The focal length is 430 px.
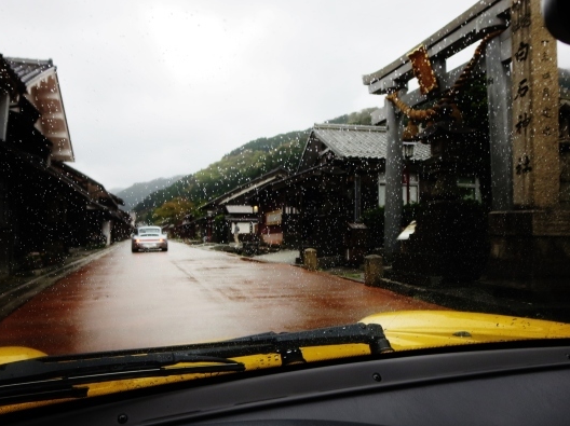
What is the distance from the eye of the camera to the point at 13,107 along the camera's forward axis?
468 inches

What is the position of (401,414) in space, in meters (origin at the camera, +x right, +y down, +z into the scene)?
(0.38, 0.67, 1.42)

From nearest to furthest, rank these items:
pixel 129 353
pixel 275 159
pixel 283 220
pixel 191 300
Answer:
pixel 129 353 < pixel 191 300 < pixel 283 220 < pixel 275 159

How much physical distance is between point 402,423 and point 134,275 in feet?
40.0

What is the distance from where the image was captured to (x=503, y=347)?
1.81 metres

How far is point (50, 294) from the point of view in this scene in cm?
871

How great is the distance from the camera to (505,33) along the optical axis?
7274 millimetres

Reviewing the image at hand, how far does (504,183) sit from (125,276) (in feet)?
32.6

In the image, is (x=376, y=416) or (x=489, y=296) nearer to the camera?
(x=376, y=416)

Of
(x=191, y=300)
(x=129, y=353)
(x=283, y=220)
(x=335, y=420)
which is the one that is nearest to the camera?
(x=335, y=420)

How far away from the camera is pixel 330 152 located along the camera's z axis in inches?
919

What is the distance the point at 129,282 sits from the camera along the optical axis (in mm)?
10829

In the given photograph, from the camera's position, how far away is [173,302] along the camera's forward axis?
7.50m

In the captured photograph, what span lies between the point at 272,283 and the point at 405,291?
11.5 feet

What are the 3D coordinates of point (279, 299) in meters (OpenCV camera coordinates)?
(-0.11, 1.58, 7.83)

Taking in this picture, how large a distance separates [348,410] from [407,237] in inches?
345

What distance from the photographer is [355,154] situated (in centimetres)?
1987

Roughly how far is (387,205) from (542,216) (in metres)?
5.25

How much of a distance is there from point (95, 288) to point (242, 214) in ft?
106

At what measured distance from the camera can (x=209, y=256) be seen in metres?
22.9

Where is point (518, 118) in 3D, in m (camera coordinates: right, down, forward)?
(3.45, -1.40, 6.37)

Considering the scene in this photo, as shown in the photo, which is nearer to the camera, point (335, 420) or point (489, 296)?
point (335, 420)
